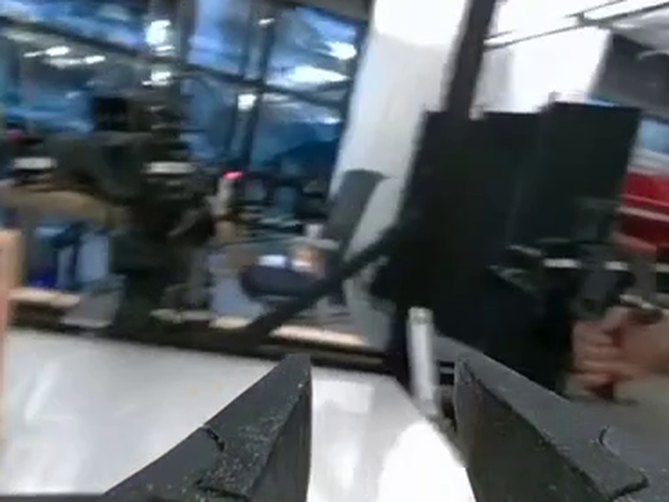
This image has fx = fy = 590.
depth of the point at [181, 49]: 430.4 cm
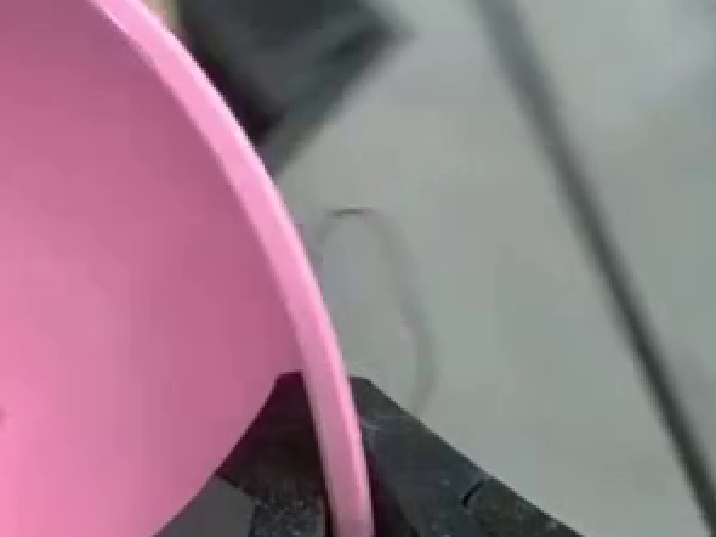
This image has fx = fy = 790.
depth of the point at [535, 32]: 214.3 cm
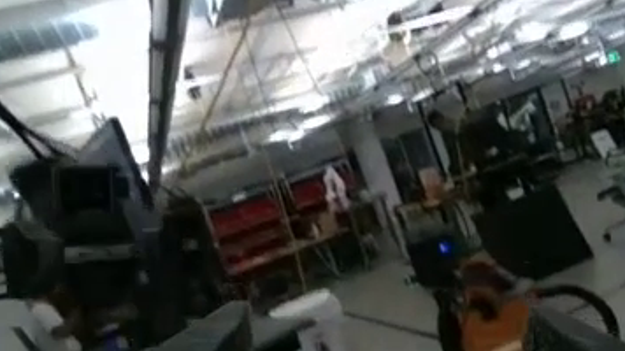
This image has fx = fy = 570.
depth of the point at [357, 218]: 597.6 cm
